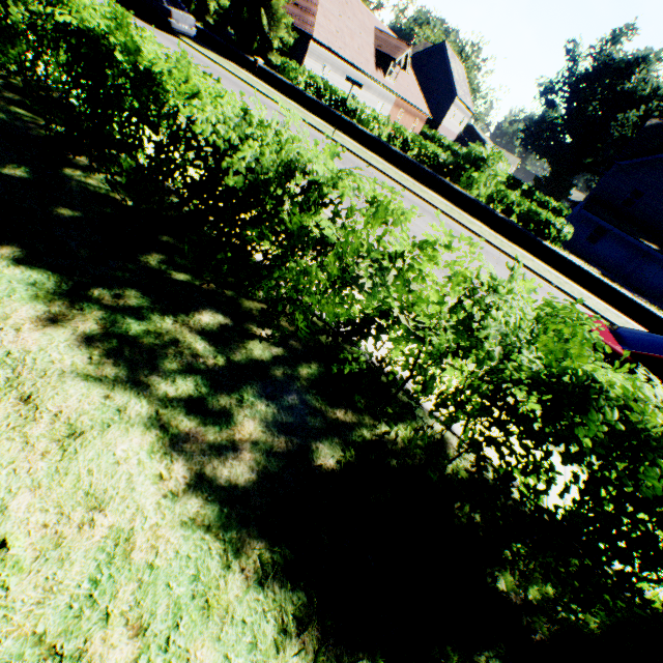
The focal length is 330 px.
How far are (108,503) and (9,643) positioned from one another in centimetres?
62

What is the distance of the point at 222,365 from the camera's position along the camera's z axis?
3.08 m

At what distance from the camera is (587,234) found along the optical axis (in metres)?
30.0

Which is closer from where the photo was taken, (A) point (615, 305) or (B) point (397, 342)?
(B) point (397, 342)

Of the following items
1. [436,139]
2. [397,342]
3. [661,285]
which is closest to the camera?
[397,342]

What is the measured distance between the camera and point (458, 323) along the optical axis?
2.29 meters

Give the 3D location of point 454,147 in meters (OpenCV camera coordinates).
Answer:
(16.07, -24.08, 43.41)

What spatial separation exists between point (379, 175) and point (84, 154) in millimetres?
12178

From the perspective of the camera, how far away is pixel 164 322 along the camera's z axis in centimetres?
315

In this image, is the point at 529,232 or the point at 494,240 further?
the point at 529,232

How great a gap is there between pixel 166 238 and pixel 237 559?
366 cm

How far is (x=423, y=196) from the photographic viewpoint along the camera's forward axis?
14.7m

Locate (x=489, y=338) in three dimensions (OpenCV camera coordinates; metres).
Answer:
(1.01, 0.04, 2.12)

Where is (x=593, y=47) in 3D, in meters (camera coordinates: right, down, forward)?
(45.49, -49.46, 57.66)

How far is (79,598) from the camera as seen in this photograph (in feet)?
5.36

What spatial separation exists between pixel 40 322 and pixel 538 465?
400cm

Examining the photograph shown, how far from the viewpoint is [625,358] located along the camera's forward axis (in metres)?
4.84

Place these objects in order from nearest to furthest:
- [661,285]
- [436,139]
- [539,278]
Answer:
[539,278] → [661,285] → [436,139]

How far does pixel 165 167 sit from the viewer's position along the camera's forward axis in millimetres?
3389

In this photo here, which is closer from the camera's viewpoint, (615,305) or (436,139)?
(615,305)

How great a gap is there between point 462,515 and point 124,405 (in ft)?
9.67

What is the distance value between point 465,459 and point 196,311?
3.18 meters

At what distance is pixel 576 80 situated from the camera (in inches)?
2296
